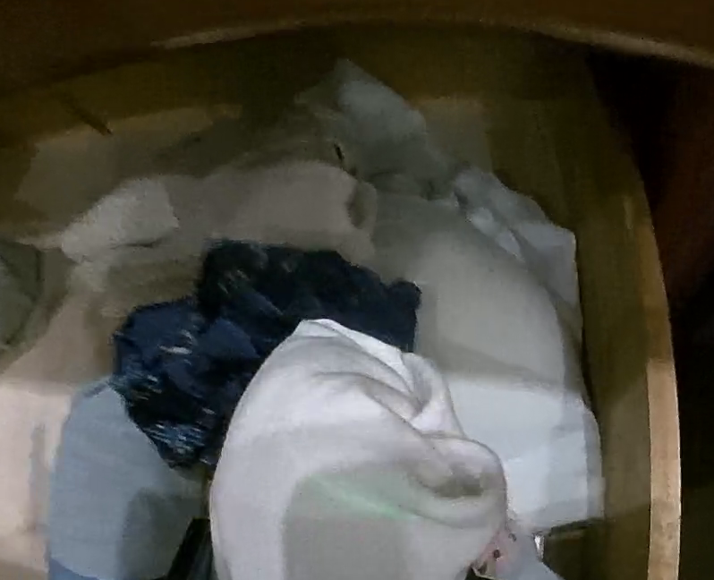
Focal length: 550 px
In this image, is the crumpled navy garment at (251, 339) over 6 centimeters away from the camera? If it isn't there, say unknown. yep
What's the camera's distance to the surface at (345, 481)? about 8.8 centimeters
What is the distance between the camera and the surface at (458, 301)? about 19.4 centimeters
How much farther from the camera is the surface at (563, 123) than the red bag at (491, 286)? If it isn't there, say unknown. unknown
